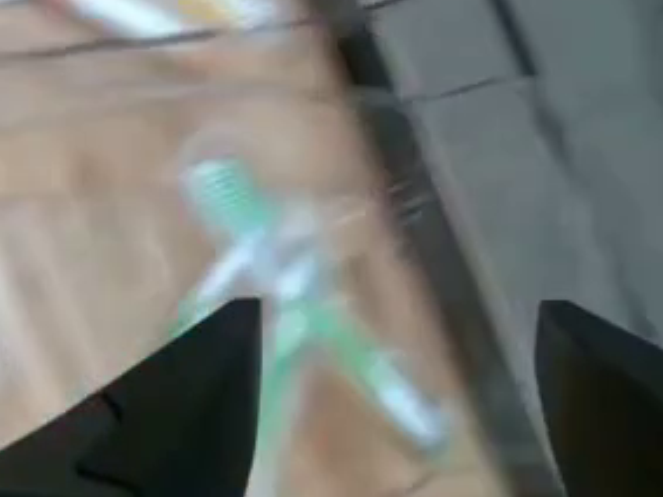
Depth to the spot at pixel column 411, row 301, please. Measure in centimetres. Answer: 37.6 centimetres
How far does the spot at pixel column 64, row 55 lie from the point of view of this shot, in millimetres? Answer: 301 millimetres
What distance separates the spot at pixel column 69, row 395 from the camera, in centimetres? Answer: 27.4 centimetres
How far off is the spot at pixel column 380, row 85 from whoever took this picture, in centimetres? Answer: 38.3 centimetres
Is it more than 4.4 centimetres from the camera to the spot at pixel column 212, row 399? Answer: yes
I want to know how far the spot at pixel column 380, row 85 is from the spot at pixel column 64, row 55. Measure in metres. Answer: 0.156 metres
